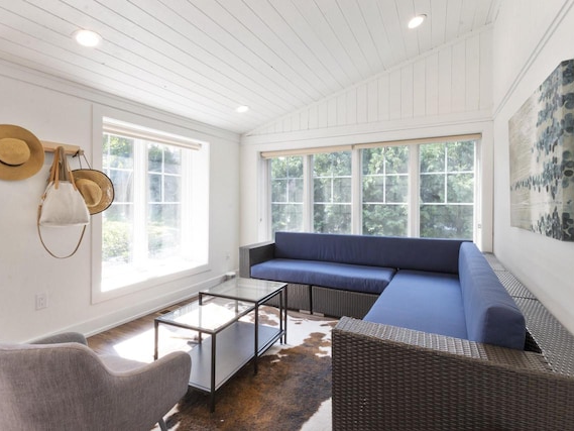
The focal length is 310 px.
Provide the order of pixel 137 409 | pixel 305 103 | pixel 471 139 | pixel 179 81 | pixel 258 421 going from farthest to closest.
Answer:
1. pixel 305 103
2. pixel 471 139
3. pixel 179 81
4. pixel 258 421
5. pixel 137 409

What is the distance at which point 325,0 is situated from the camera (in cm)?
222

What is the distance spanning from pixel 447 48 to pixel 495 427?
3515 mm

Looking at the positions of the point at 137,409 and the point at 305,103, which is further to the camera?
the point at 305,103

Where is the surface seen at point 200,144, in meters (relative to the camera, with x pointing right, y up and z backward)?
(-1.09, 0.89, -3.94)

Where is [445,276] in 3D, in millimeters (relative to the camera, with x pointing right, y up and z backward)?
(1506, -576, -2975)

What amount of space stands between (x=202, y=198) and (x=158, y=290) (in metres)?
1.23

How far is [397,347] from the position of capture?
1.23 m

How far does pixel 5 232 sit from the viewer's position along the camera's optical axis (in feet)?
7.08

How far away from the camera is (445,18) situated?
2.86 m

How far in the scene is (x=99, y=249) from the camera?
2.76m

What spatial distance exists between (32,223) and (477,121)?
4079 mm

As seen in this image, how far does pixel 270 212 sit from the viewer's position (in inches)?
178

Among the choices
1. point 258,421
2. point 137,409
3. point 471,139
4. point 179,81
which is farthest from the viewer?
point 471,139

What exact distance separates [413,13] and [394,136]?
4.12 feet

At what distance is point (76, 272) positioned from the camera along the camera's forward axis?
2585mm

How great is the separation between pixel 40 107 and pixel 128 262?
64.0 inches

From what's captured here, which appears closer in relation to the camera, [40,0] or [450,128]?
[40,0]

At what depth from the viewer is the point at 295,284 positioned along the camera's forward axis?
10.7 ft

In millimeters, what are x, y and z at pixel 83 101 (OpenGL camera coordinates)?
(-1696, 948, -2601)

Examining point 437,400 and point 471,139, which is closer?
point 437,400

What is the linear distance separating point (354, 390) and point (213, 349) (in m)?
0.76

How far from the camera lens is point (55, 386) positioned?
97 cm
